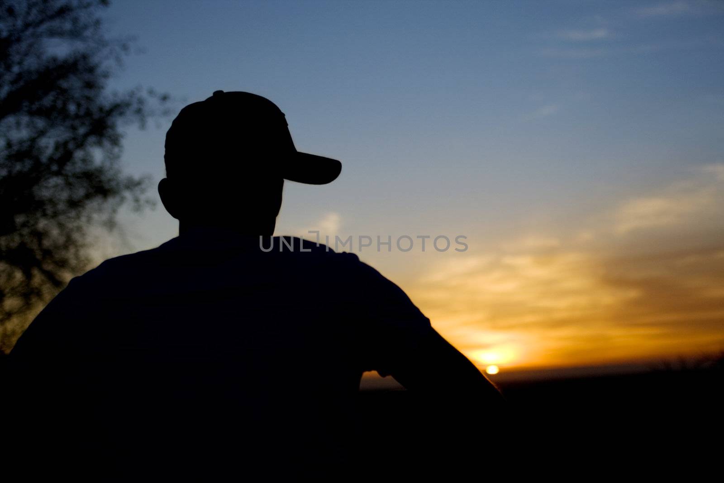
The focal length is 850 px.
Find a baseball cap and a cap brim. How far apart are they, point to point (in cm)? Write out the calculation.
Baseball cap: pixel (240, 141), depth: about 104.7 cm
Cap brim: pixel (311, 169), depth: about 115.0 cm
Offset across the image: about 8.5 cm
Depth offset = 115.0 - 104.7 = 10.3 cm
Total distance = sqrt(offset across the image^2 + depth offset^2) = sqrt(8.5^2 + 10.3^2) = 13.4 cm
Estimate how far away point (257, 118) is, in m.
1.088
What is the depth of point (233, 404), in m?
0.856
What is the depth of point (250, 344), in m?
0.871
